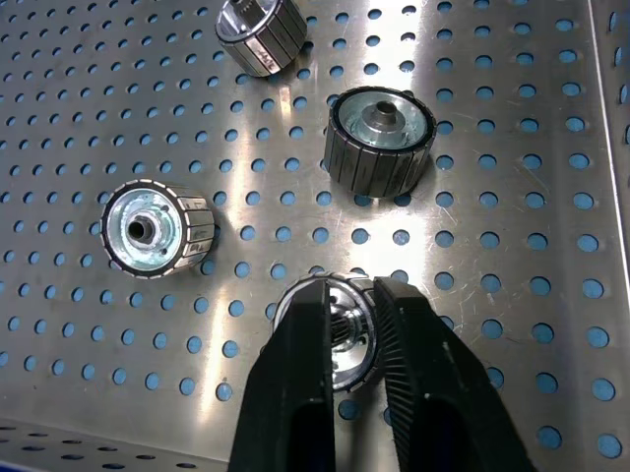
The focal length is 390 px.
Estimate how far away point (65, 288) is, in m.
0.172
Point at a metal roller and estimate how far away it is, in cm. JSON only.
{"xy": [381, 130], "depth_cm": 12.8}
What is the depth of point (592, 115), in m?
0.138
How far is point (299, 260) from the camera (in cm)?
14.8
